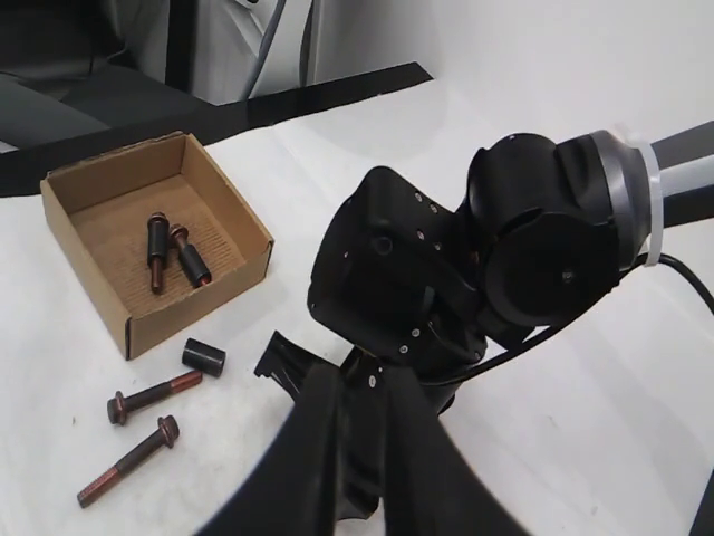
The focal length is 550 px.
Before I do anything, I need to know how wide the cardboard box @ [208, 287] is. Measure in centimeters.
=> About 14.8 cm, judging by the image.
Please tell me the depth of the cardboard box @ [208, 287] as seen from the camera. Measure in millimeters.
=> Roughly 427 mm.
